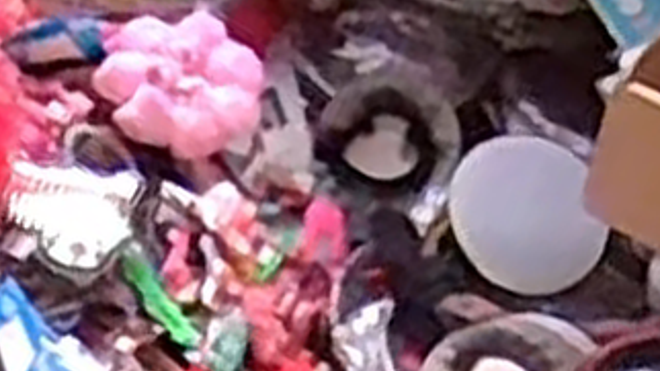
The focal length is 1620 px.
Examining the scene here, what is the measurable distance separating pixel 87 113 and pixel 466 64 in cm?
29.0

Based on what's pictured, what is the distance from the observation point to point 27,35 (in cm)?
99.3

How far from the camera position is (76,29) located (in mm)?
990

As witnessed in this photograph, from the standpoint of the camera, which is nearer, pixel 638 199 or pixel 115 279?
pixel 638 199

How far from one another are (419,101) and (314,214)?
0.395 feet

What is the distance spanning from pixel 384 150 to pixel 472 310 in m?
0.172

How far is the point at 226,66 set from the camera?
0.979 m

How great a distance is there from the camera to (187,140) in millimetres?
968

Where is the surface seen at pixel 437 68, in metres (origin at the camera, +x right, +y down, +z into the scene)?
(0.075, -0.082, 1.143)

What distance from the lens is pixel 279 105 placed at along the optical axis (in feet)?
3.646

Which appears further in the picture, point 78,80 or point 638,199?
point 78,80

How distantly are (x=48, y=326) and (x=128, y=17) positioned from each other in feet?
0.726

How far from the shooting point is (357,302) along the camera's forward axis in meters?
0.973

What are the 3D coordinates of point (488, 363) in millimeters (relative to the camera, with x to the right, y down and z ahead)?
(85, 95, 889)

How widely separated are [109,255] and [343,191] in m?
0.211

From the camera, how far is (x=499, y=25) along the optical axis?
1.092 m

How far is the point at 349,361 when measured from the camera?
36.84 inches

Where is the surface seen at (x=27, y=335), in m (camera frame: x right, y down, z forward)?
(-0.162, 0.080, 0.865)

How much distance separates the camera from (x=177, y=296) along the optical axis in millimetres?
921

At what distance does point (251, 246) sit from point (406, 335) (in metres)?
0.103
